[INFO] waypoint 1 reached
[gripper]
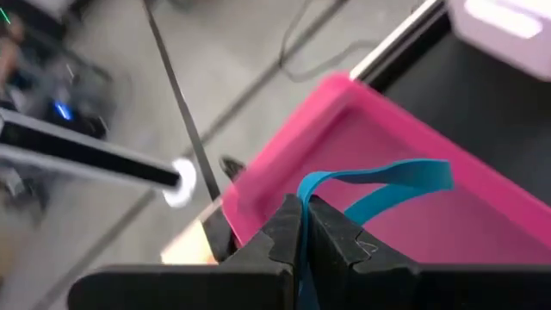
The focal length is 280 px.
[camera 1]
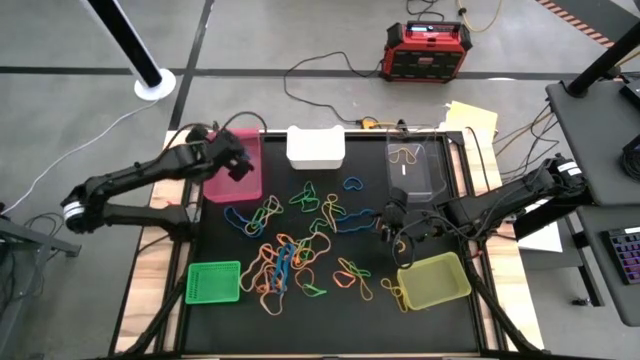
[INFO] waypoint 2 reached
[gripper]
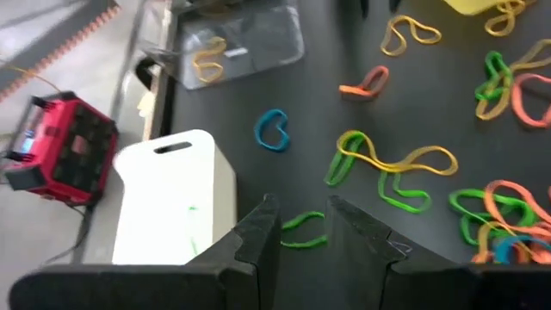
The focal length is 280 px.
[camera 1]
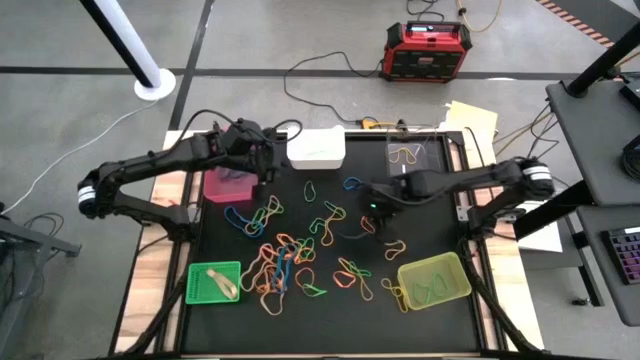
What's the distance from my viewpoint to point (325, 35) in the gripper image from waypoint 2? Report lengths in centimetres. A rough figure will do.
The depth is 46 centimetres.
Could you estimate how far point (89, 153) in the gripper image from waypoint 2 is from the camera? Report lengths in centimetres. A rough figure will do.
I'd say 151 centimetres.
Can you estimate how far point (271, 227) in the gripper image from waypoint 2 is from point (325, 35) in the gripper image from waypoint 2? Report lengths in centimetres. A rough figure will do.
About 45 centimetres.
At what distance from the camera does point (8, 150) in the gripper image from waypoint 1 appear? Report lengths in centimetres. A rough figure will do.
Point (8, 150) in the gripper image from waypoint 1 sits about 100 centimetres away.
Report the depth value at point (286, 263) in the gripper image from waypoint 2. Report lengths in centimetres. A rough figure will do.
I'd say 32 centimetres.
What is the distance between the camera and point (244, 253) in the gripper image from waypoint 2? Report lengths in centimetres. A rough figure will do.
6 centimetres, roughly.
